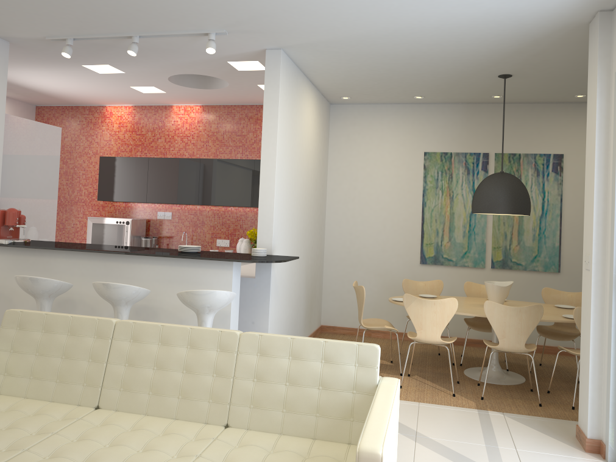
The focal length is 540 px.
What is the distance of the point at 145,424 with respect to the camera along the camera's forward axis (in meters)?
2.93

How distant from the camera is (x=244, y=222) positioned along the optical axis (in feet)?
25.7

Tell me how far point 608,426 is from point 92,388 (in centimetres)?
338

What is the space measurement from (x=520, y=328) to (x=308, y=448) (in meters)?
2.91

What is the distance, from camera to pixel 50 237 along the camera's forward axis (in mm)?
6311

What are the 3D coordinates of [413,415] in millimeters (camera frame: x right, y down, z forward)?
(862, 1507, 4505)

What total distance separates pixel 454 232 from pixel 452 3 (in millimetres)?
3774

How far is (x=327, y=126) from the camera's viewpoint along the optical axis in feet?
24.2

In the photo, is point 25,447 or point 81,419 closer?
point 25,447

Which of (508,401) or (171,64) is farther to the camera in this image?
(171,64)

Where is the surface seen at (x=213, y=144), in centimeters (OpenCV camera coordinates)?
(-140, -128, 792)

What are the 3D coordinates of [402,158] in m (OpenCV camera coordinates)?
(1.28, -0.98, 7.29)

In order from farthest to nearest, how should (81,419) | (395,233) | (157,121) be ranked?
(157,121) → (395,233) → (81,419)

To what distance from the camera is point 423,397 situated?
5014mm

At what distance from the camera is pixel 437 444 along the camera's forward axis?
3.96 m

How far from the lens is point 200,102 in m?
7.79

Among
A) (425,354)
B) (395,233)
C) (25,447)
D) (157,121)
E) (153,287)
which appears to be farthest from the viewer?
(157,121)

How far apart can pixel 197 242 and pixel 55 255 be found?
10.2 ft

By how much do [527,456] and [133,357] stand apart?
2.74 m

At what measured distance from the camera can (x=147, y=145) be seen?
322 inches

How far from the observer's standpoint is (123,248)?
5.07 m

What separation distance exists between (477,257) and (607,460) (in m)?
3.50

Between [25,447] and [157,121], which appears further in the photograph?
[157,121]
